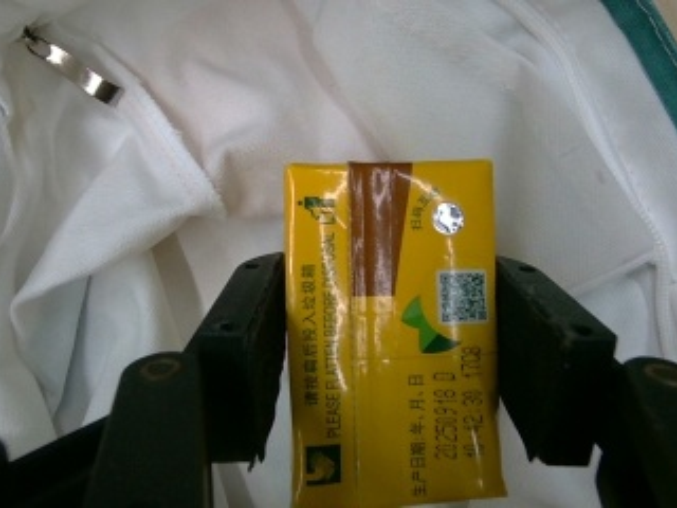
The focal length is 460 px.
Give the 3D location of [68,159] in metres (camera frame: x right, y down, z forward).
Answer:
(-0.099, -0.035, 0.167)

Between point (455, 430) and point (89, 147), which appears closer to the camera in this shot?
point (455, 430)

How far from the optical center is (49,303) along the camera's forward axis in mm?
163

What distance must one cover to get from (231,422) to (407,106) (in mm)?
126

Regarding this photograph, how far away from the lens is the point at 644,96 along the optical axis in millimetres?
137

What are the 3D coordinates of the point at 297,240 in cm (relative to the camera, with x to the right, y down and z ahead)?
(-0.7, -0.2, 7.6)

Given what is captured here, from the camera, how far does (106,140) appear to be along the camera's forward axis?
0.171 m

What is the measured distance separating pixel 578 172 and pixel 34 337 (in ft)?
0.627

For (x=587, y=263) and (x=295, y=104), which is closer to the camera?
(x=587, y=263)

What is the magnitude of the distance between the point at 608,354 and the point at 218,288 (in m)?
0.152

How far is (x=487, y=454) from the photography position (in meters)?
0.076

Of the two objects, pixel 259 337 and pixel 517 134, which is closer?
pixel 259 337

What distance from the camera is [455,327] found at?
7.6cm

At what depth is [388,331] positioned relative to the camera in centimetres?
7.5

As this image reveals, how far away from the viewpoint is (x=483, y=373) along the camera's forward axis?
7.8cm

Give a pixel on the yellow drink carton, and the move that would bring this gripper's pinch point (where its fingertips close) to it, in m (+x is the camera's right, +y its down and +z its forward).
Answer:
[390, 329], offset (0.000, 0.004, -0.037)

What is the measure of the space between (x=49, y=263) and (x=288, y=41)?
0.392ft

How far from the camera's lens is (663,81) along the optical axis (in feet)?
0.438
